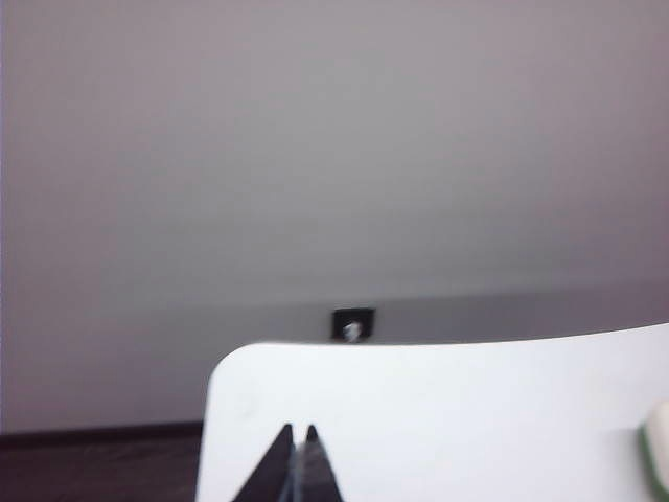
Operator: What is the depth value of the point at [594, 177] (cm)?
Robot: That's 83 centimeters.
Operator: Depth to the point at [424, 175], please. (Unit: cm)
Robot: Depth: 80 centimeters.
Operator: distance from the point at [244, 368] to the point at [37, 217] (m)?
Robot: Somewhere around 0.53 meters.
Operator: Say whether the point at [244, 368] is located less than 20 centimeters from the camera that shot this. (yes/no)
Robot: No
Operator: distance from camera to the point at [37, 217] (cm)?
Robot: It's 79 centimeters away.
